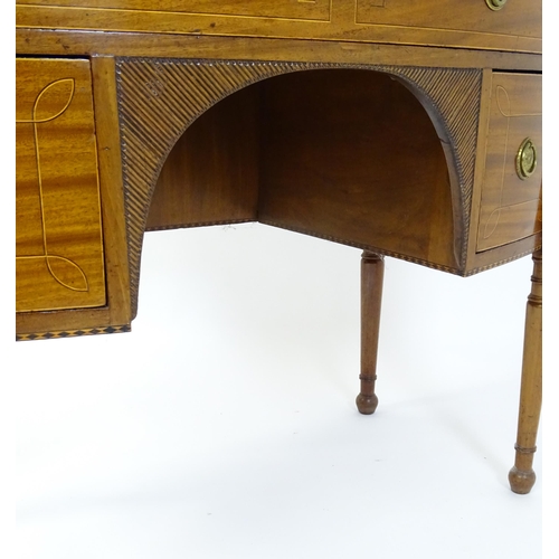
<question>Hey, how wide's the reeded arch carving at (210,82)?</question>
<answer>43.0 centimetres.</answer>
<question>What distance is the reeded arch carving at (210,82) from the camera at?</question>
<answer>146.3 centimetres.</answer>
